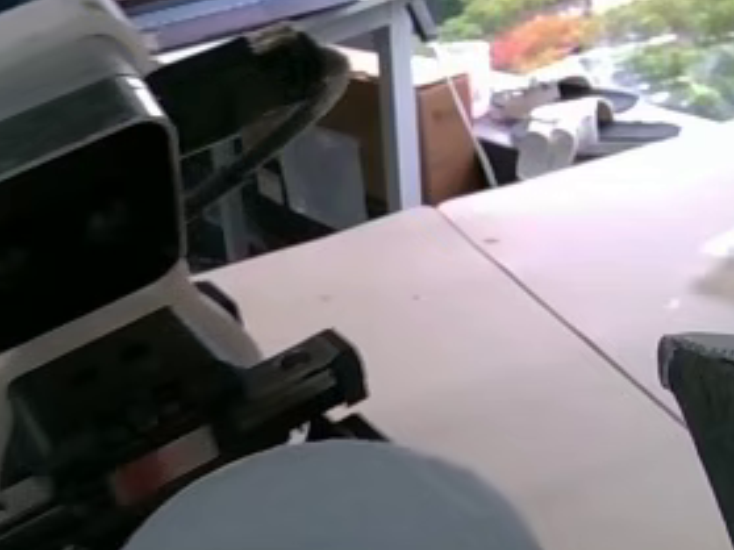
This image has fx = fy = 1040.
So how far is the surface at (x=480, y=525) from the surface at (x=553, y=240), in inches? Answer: roughly 20.9in
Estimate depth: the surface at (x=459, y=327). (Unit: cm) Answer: About 54.2cm from the camera.
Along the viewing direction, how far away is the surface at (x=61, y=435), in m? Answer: The camera is 0.166m from the surface at (x=61, y=435).
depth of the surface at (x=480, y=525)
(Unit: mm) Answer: 104mm or so.
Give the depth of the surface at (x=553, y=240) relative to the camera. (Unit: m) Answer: It's 0.625m away.
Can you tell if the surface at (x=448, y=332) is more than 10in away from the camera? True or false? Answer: true
